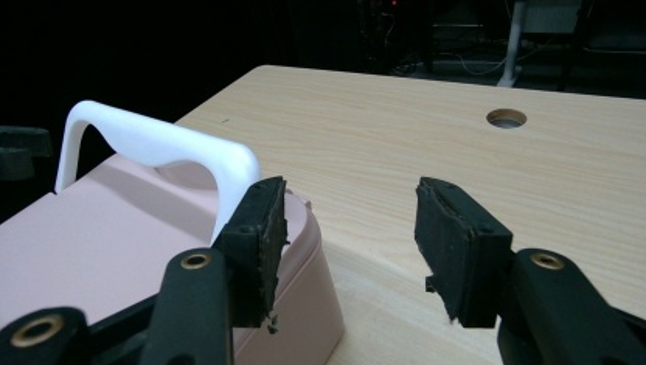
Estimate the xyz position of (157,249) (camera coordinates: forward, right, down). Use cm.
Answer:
(19.1, -9.4, 3.8)

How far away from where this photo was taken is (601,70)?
1.575 metres

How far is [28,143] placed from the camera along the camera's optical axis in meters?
0.283

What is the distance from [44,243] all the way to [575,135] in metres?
0.534

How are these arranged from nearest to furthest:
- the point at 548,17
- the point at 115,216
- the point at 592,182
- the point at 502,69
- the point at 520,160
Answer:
the point at 115,216
the point at 592,182
the point at 520,160
the point at 548,17
the point at 502,69

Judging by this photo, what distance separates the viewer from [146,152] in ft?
0.643

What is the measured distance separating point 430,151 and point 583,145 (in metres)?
0.172

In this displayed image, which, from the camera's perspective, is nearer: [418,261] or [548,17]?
[418,261]

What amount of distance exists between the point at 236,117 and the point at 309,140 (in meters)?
0.181

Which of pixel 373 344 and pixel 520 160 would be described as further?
pixel 520 160

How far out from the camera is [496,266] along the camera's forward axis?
0.234ft

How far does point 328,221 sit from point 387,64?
174.2 cm

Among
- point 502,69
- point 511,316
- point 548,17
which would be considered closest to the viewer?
point 511,316

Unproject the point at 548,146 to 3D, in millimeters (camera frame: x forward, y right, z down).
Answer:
(406, 273, -43)

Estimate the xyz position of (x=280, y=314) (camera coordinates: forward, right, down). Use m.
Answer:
(0.187, -0.024, 0.073)

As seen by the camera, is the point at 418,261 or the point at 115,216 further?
the point at 418,261

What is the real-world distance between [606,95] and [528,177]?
4.911ft

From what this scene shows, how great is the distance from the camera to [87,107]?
0.236 m

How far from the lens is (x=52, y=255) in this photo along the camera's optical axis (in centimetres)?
20.4

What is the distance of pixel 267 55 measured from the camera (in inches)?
66.72

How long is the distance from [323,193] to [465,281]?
34.9 cm

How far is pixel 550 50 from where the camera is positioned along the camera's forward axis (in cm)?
173.2

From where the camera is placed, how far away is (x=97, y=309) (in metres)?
0.168
